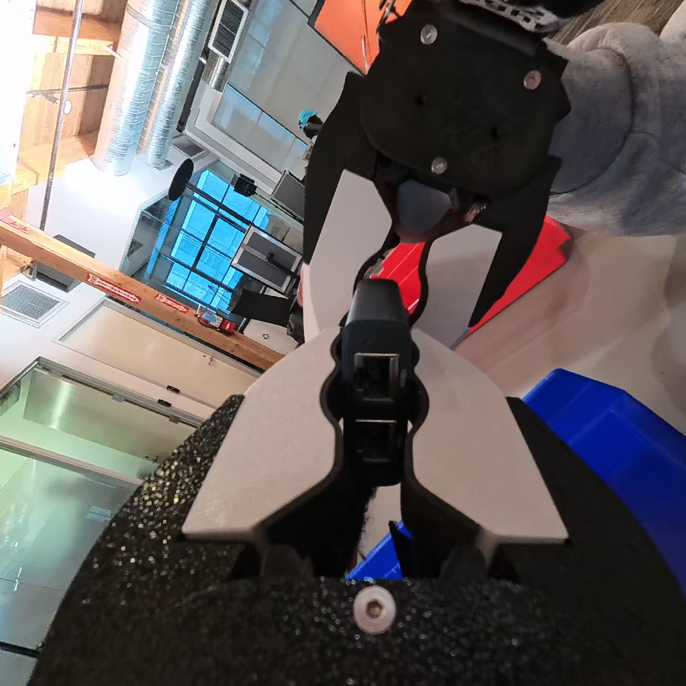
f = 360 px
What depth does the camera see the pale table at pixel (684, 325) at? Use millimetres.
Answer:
Roughly 258 millimetres.
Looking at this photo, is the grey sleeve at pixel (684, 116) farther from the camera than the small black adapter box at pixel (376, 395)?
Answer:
Yes.
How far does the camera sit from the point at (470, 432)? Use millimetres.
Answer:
Roughly 80 millimetres.
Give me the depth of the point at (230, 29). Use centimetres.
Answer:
Roughly 533.1 centimetres.
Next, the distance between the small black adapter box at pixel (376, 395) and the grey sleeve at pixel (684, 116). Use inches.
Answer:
Roughly 10.1 inches.
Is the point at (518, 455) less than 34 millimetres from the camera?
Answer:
No.
